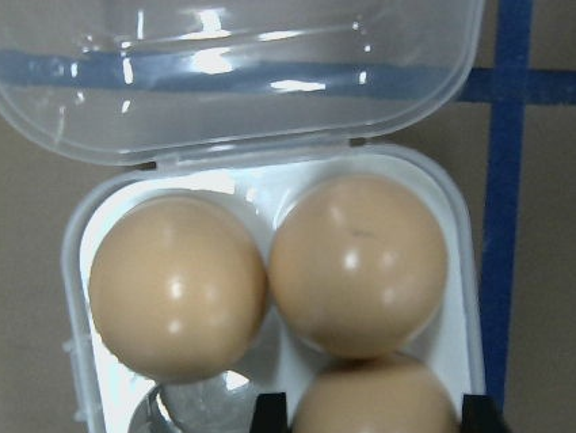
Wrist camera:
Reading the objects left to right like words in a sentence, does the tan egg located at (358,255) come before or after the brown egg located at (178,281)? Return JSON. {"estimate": "after"}
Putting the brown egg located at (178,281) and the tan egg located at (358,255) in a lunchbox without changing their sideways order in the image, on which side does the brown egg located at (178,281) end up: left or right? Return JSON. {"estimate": "left"}
